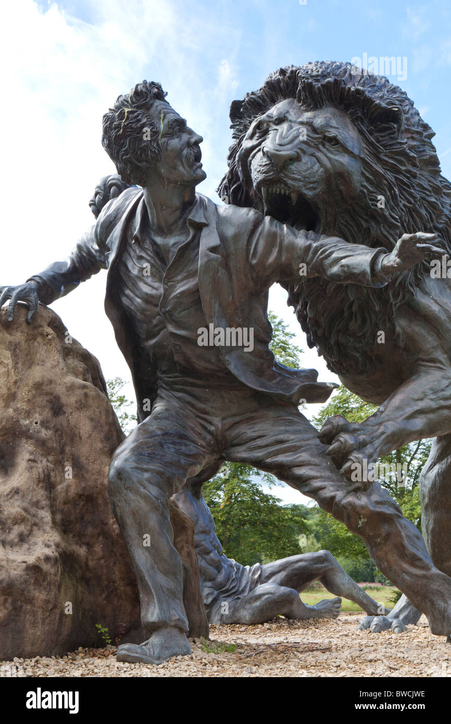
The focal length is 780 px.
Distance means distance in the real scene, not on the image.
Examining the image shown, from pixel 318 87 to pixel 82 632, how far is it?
11.4 ft

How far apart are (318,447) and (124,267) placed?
1.61 metres

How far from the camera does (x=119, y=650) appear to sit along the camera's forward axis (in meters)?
3.74

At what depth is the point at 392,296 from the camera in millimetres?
4844

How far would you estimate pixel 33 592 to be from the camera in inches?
155

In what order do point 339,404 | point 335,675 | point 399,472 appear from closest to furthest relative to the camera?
point 335,675 → point 399,472 → point 339,404

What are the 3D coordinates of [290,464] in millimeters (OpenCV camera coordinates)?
(376, 597, 4508)

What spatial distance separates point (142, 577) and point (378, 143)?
3047 mm

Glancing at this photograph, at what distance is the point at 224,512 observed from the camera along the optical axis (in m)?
13.2

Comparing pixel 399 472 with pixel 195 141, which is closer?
pixel 195 141

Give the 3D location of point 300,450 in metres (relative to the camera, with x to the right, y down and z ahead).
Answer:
(0.44, 0.52, 4.54)

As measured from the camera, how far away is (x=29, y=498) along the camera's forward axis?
14.0 ft

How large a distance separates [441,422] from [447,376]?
0.29 m

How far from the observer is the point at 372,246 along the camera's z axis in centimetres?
492

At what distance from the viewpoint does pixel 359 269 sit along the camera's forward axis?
4082 mm

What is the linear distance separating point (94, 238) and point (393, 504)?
8.47 feet

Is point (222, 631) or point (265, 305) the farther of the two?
point (222, 631)

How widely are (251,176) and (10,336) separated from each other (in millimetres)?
1800

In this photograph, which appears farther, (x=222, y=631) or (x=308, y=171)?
(x=222, y=631)

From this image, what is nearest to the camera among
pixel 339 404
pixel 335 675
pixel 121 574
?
pixel 335 675

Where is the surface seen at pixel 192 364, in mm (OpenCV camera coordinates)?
(-197, 14, 4695)

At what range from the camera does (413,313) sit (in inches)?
195

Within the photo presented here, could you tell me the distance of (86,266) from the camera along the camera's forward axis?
5.33m
